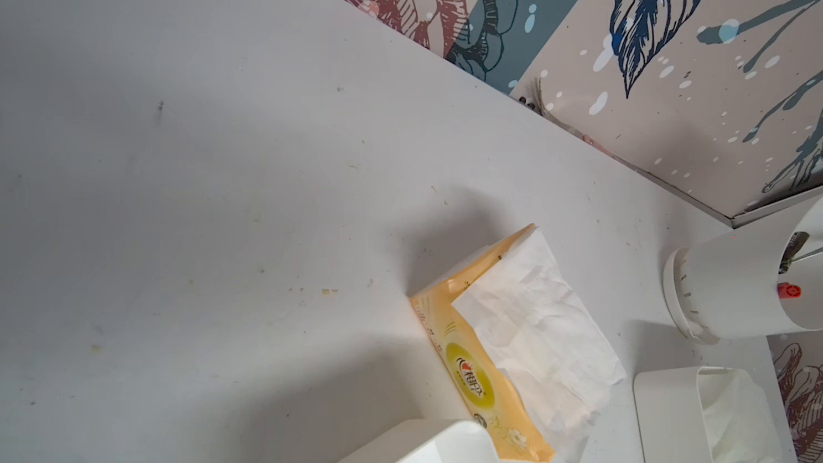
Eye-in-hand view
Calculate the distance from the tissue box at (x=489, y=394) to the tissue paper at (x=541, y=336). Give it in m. 0.048
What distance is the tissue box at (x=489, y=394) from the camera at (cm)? 23.6
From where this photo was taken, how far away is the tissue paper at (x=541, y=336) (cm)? 24.0
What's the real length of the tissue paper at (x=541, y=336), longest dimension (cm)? 11.6
